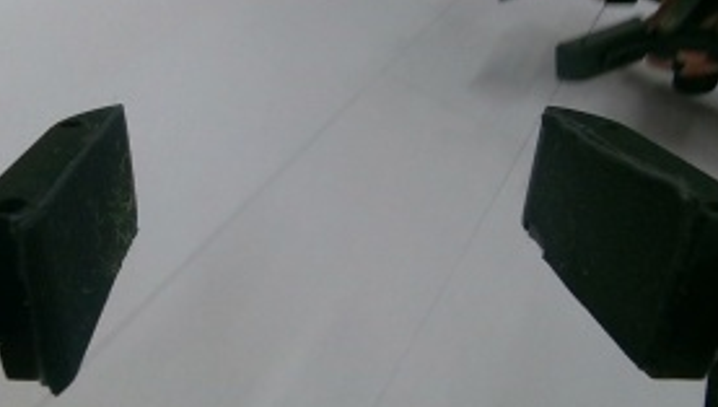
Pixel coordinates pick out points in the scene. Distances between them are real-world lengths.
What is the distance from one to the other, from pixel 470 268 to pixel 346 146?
0.285 feet

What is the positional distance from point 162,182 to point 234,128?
0.05 metres

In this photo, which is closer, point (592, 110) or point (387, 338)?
point (387, 338)

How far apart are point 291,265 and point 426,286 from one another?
0.06m

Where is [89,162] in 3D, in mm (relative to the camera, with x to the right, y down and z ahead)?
(-43, -7, 85)

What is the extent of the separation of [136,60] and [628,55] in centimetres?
25.2

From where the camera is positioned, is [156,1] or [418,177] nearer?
[418,177]

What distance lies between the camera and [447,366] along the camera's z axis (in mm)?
222

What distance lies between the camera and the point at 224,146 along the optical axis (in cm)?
26.9

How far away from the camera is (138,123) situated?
265 millimetres

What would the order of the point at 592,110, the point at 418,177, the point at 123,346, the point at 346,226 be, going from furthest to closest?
the point at 592,110 > the point at 418,177 > the point at 346,226 > the point at 123,346

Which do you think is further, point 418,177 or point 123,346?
point 418,177

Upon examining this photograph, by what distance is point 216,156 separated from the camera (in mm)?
262

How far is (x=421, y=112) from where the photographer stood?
1.061 feet

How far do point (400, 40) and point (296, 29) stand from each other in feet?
0.23

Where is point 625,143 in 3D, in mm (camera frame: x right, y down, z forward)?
(42, -10, 95)

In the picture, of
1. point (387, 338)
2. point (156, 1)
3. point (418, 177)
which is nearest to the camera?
point (387, 338)

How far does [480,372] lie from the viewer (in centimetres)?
22.4

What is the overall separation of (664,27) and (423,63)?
0.427 ft

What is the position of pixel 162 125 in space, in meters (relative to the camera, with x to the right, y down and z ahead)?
(-0.097, -0.038, 0.267)

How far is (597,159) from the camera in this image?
9.5 cm

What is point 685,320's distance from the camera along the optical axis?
0.273ft

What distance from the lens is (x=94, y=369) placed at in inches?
7.27
